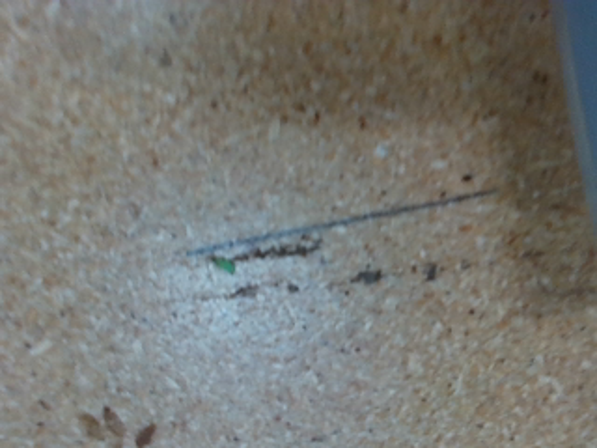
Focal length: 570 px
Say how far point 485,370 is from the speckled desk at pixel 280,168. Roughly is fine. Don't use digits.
two inches

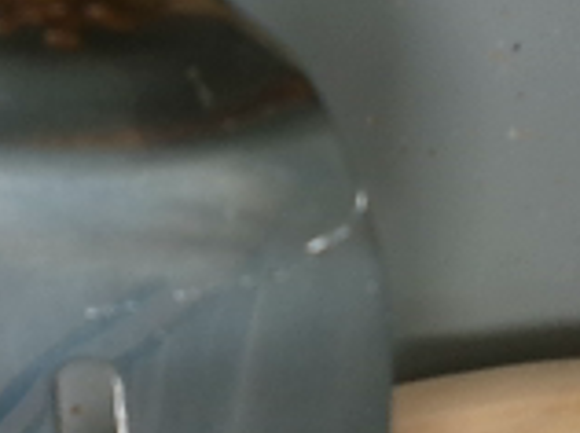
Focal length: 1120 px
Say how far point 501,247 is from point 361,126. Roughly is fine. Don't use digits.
one inch

